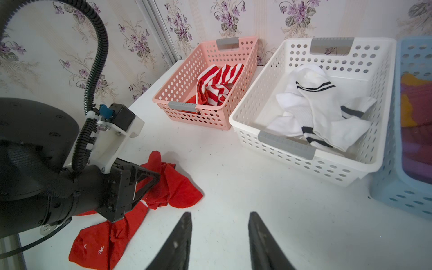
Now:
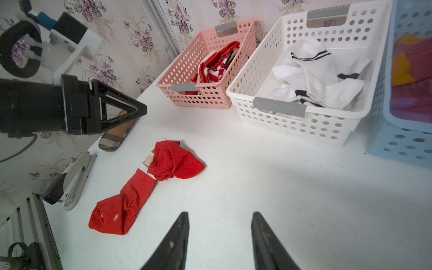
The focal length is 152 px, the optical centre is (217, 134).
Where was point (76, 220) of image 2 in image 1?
[54, 248]
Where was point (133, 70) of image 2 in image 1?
[126, 75]
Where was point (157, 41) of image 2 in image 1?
[154, 47]
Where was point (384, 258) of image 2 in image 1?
out of view
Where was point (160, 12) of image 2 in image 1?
[158, 17]
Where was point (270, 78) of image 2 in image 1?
[272, 102]
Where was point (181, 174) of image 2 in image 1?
[176, 202]
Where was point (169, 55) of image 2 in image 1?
[165, 61]
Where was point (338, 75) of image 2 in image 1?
[341, 108]
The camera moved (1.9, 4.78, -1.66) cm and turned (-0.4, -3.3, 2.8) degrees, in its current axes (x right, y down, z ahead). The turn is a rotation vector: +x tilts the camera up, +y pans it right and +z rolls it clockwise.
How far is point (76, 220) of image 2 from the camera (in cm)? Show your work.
Match in image 1: (54, 248)
Lens distortion: small, but non-square pixels can throw off triangulation
Depth ≈ 35.2 cm
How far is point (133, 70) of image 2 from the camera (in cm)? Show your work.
Match in image 1: (126, 75)
Lens distortion: small, but non-square pixels can throw off triangulation
Depth ≈ 63.8 cm
